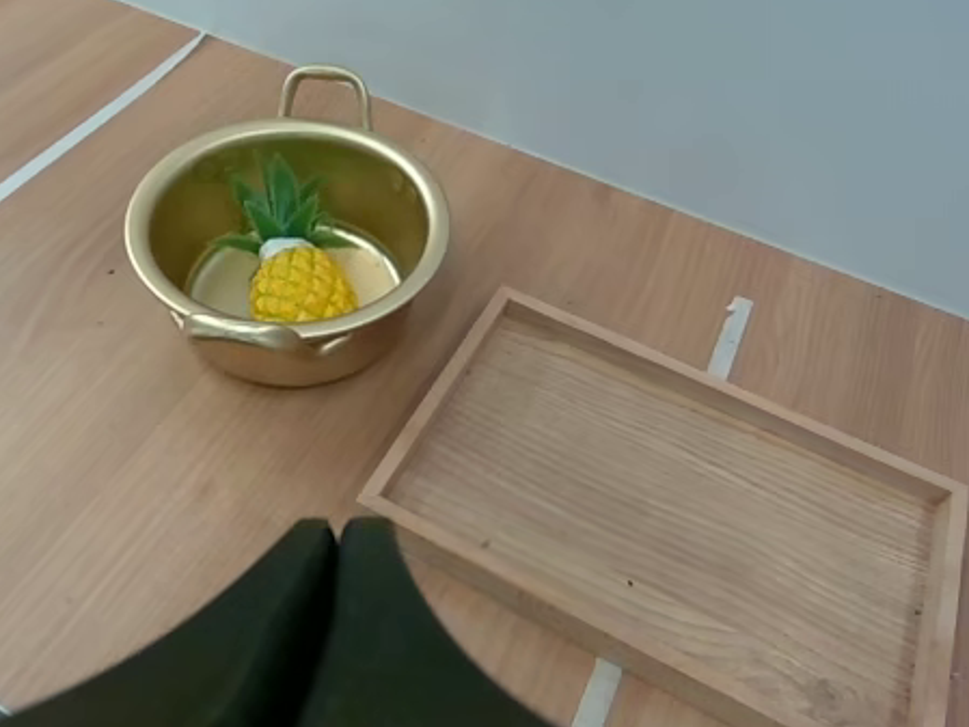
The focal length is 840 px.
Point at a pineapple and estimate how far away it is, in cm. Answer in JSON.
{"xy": [298, 283], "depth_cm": 42.5}
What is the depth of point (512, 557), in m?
0.387
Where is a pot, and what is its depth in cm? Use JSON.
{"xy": [385, 201], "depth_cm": 48.7}
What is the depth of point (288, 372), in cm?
42.4
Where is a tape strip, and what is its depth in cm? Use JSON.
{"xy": [596, 700], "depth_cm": 35.7}
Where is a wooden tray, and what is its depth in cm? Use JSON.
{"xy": [741, 553], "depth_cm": 39.8}
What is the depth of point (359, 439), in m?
0.433
